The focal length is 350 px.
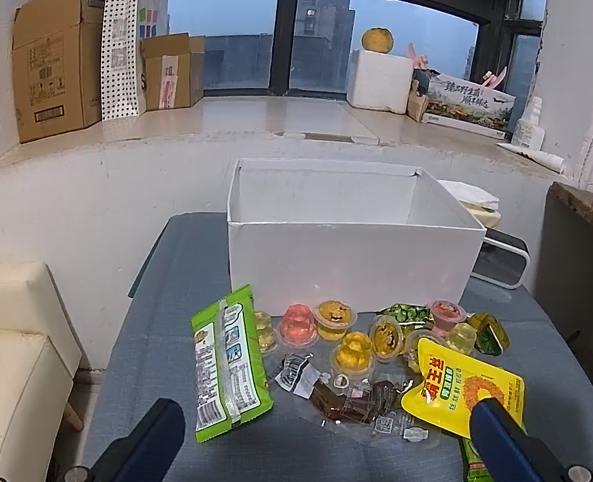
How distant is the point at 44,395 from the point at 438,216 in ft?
2.915

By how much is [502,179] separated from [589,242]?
44.6 cm

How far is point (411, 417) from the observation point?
0.274 metres

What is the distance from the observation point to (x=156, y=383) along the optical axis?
0.296m

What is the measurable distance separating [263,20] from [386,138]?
681mm

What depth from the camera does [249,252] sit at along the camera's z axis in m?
0.337

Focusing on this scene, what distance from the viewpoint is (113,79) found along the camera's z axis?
0.736m

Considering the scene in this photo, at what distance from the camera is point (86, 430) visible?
30.19 inches

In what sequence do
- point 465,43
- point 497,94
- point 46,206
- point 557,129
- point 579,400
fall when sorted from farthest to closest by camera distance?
point 465,43 > point 497,94 > point 557,129 > point 46,206 > point 579,400

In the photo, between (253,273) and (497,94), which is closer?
(253,273)

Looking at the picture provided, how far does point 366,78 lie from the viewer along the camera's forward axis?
35.48 inches

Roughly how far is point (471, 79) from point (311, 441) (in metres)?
1.298

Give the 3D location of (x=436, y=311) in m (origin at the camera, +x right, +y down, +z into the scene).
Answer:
(0.158, 0.077, 0.363)

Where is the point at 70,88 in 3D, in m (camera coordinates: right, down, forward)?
(-0.554, -0.396, 0.660)

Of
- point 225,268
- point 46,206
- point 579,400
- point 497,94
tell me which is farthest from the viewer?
point 497,94

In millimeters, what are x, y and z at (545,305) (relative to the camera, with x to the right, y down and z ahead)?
(804, 178, 899)

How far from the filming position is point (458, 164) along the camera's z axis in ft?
2.144

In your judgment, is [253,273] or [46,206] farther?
[46,206]

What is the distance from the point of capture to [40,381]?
594 millimetres

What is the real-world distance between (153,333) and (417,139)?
0.617m

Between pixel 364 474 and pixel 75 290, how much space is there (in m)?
0.796

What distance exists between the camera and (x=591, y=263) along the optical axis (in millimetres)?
821

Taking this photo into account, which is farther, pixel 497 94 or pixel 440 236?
pixel 497 94
